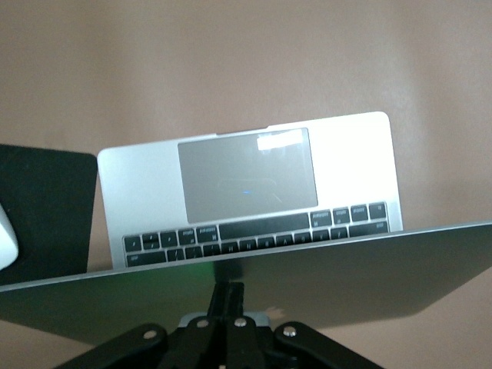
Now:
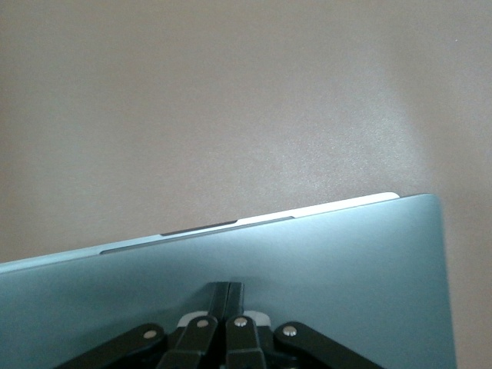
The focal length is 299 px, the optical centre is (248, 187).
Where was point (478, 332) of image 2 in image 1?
[436, 214]
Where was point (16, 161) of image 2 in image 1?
[126, 82]
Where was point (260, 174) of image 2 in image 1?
[286, 96]
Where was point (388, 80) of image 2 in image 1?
[388, 26]
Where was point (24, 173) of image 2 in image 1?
[131, 90]
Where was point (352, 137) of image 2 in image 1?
[355, 70]
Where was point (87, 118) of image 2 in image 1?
[170, 54]
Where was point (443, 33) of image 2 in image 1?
out of view
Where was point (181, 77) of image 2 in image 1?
[233, 25]
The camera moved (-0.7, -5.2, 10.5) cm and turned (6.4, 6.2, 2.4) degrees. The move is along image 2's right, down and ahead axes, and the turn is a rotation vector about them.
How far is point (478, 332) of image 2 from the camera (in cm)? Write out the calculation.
Same point in image 1: (436, 214)
Lens distortion: small
With the camera's turn undone = (436, 214) rotated by (-6.4, -6.2, -2.4) degrees = (397, 239)
Shift in y = 239 - 332 = -93 px
Pixels from centre = 239 - 187 = 52 px
Depth = (focal length * move down - pixels from centre * move ahead) / shift = (299 * (-5.2) - 52 * 10.5) / (-93) = (-1554.8 - 546) / (-93) = -2100.8 / (-93) = 22.6 cm
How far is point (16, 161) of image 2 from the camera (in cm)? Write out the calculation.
Same point in image 1: (126, 82)
Lens distortion: small
With the camera's turn undone = (126, 82) rotated by (-6.4, -6.2, -2.4) degrees = (87, 120)
Shift in x = 87 - 16 = 71 px
Pixels from centre = 87 - 248 = -161 px
Depth = (focal length * move right - pixels from centre * move ahead) / shift = (299 * (-0.7) - (-161) * 10.5) / 71 = (-209.3 - (-1690.5)) / 71 = 1481.2 / 71 = 20.9 cm
